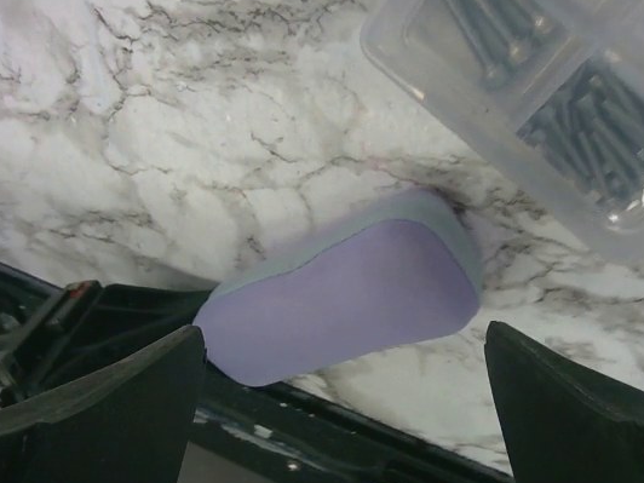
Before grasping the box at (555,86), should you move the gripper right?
yes
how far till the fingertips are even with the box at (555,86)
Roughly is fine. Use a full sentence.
Counting only the direction the gripper points, the box at (555,86) is ahead of the jaw tips by 9 centimeters.
